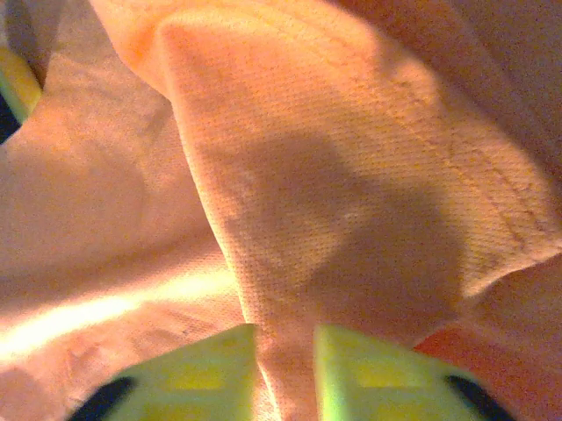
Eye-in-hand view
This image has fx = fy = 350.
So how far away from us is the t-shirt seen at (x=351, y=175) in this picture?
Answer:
0.108 m
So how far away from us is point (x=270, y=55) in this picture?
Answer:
0.112 m
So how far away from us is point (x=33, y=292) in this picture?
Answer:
0.193 m
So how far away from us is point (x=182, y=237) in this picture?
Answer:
0.142 m
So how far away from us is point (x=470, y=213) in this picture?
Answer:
0.098 m
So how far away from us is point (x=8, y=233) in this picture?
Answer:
0.195 m
